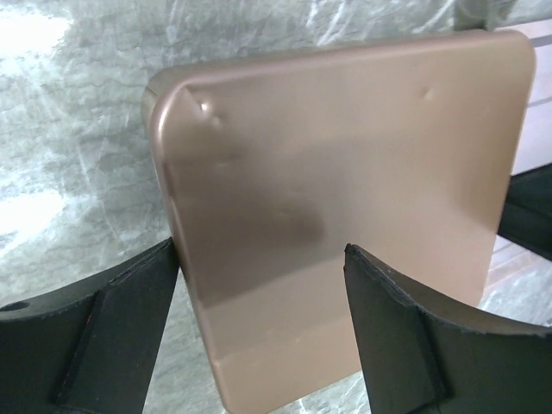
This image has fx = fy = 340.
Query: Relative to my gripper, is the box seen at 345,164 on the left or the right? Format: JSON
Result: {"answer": "right"}
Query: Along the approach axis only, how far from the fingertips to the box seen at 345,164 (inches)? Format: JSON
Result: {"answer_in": 0.8}
